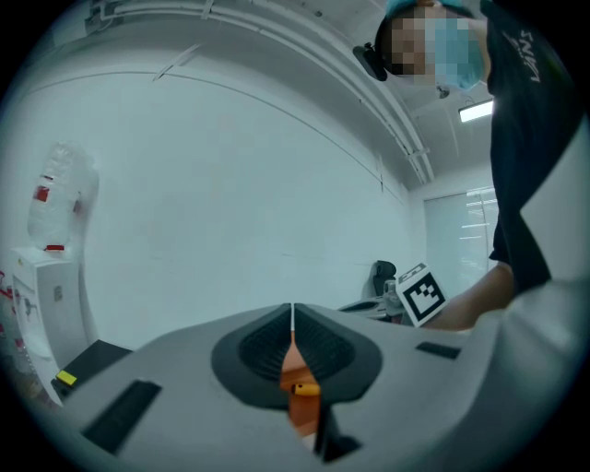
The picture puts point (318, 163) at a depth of 103.9cm.
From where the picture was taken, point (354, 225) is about 121.3cm away.
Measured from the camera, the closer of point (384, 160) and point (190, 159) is point (190, 159).
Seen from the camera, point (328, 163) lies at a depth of 110.5cm.
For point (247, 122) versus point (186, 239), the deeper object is point (247, 122).
